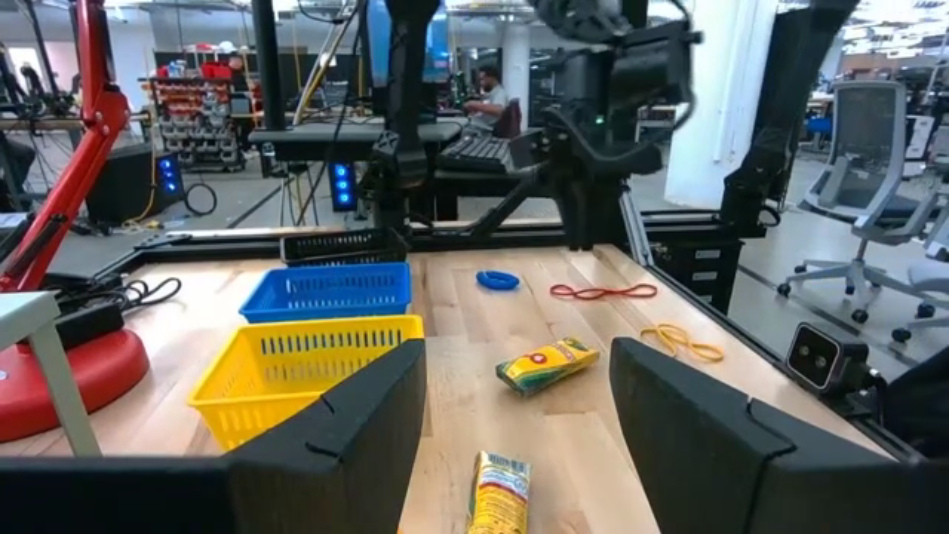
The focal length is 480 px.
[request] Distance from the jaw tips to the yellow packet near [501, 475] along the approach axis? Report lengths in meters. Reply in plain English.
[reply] Moving straight along its axis, the tool tip reaches the level of the yellow packet near [501, 475] after 0.130m.
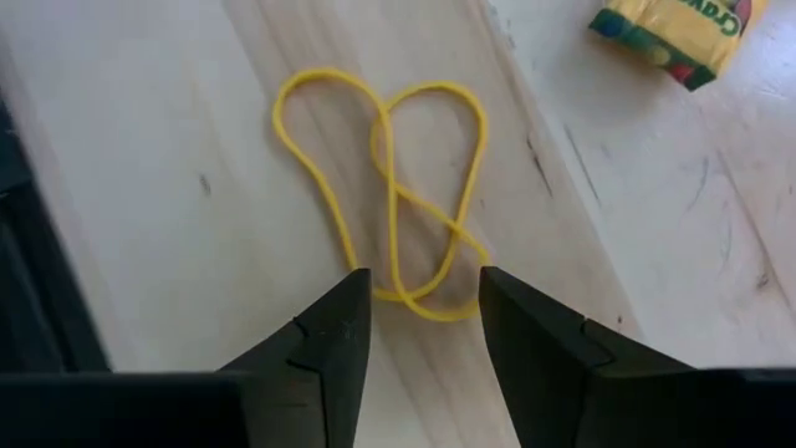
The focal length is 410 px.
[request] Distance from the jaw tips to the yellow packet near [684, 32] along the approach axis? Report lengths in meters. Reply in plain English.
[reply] Moving straight along its axis, the tool tip reaches the level of the yellow packet near [684, 32] after 0.019m.
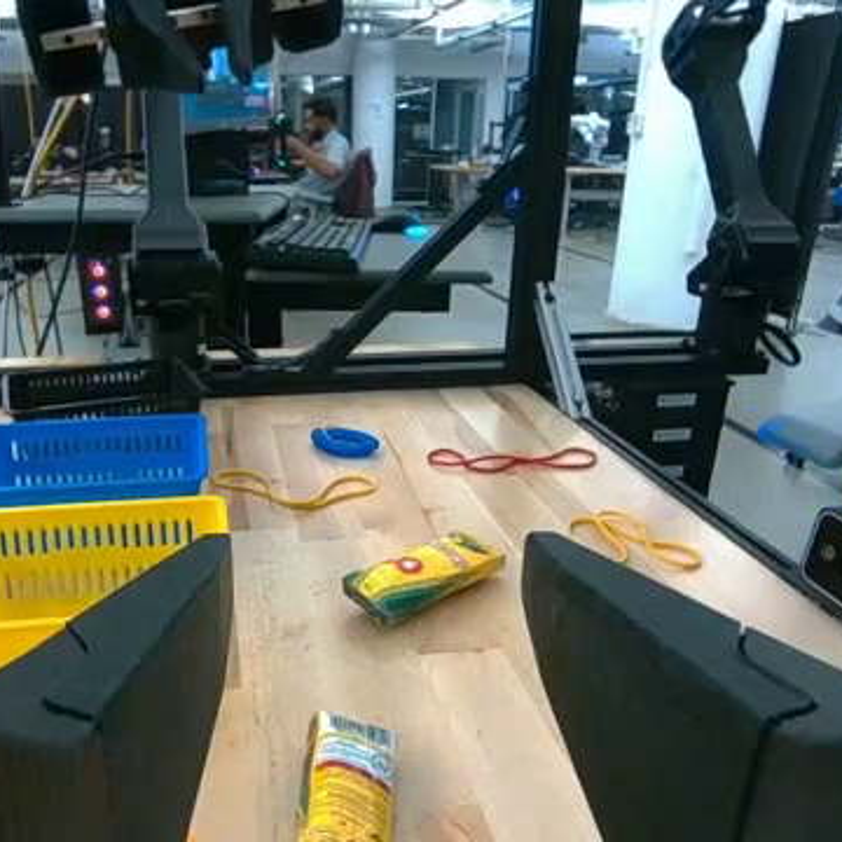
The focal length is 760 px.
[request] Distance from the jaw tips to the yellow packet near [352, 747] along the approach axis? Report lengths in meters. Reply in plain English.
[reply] Moving straight along its axis, the tool tip reaches the level of the yellow packet near [352, 747] after 0.132m.
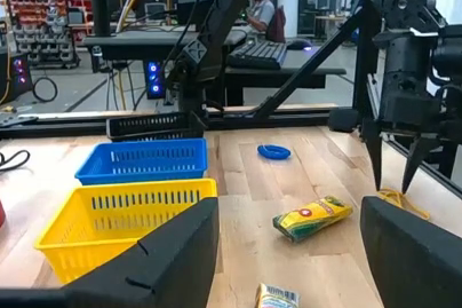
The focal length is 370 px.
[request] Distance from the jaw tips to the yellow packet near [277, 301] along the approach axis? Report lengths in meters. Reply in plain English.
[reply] Moving straight along its axis, the tool tip reaches the level of the yellow packet near [277, 301] after 0.132m.
